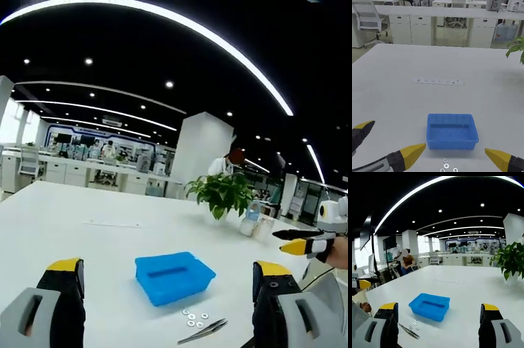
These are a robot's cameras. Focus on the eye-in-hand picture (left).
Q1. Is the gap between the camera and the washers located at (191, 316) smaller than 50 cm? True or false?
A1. True.

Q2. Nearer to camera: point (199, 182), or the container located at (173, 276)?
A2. The container located at (173, 276).

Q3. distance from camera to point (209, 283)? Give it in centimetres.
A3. Approximately 29.6 cm.

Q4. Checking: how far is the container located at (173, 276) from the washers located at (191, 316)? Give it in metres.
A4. Approximately 0.132 m.

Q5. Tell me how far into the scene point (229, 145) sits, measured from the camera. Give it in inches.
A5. Approximately 134.1 in.

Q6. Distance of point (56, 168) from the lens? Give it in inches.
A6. Approximately 77.6 in.

